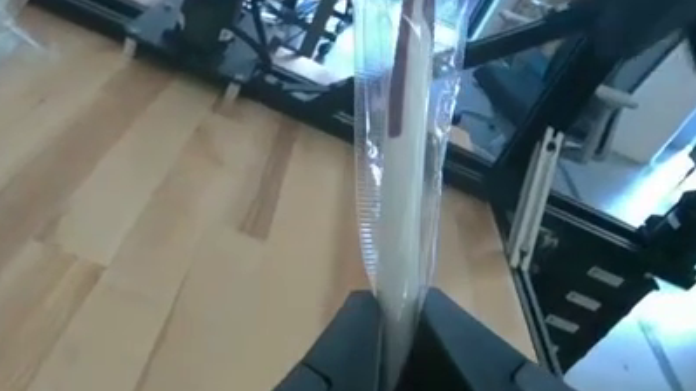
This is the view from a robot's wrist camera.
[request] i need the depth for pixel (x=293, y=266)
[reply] approximately 40.8 cm
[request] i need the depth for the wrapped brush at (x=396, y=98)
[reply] approximately 10.2 cm
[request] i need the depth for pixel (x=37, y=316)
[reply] approximately 28.7 cm
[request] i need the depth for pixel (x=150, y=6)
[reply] approximately 64.9 cm
